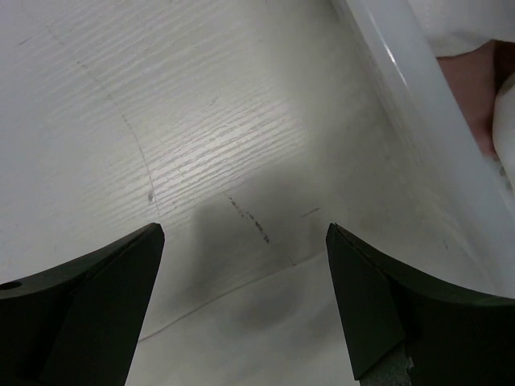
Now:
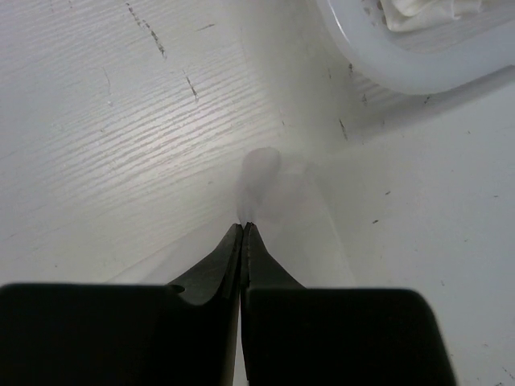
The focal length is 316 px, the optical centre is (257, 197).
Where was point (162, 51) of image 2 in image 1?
[267, 240]
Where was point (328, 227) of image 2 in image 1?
out of view
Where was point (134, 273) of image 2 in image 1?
out of view
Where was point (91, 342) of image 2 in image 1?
on the gripper
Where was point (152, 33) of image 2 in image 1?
[256, 223]
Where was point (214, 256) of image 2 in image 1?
on the gripper
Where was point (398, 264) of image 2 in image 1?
out of view
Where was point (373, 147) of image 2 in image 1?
hidden
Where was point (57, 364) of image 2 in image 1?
on the gripper
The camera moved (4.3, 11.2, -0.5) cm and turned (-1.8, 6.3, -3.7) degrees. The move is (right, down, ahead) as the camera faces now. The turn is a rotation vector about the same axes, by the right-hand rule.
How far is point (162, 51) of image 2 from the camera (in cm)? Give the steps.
Match in image 1: (267, 240)
Lens distortion: small
Corrected for the turn = (267, 240) rotated by (1.8, -6.3, 3.7) degrees = (230, 229)
Shift in y = 229 − 51 = 178 px
Pixels from centre = 229 − 197 = 32 px
Depth = (focal length × move down − pixels from centre × move ahead) / shift = (316 × 11.2 − 32 × (-0.5)) / 178 = (3539.2 − (-16)) / 178 = 3555.2 / 178 = 20.0 cm
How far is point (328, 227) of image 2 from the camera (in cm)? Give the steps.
Match in image 1: out of view, so can't triangulate
Estimated depth ≈ 22.0 cm
